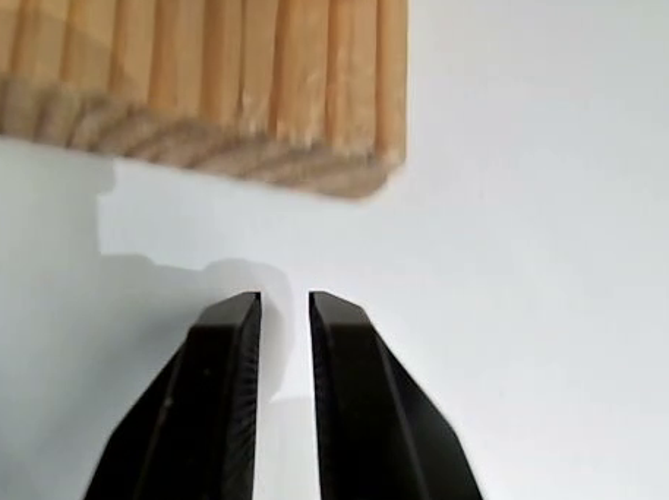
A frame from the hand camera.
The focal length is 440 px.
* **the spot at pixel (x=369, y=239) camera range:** 12.2 centimetres.
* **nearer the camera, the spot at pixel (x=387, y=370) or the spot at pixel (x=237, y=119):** The spot at pixel (x=387, y=370).
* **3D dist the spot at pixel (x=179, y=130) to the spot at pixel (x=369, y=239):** 5.6 centimetres.
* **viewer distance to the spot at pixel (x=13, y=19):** 8.0 centimetres.
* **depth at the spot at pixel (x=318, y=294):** 9.5 centimetres.
